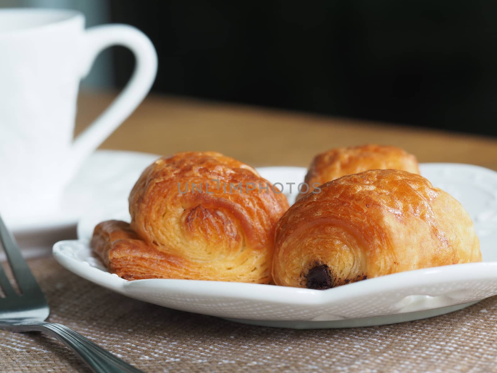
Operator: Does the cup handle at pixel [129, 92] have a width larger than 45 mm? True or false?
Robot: False
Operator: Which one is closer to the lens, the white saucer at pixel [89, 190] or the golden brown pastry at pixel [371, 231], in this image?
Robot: The golden brown pastry
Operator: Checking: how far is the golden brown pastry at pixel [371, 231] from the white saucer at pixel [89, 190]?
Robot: 169 mm
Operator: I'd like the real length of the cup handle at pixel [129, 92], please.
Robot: 70 mm
